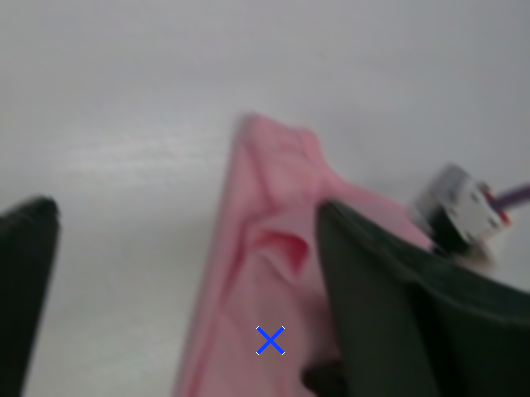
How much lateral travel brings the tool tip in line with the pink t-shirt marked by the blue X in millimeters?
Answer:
50 millimeters right
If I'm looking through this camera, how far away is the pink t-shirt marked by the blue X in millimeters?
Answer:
363 millimeters
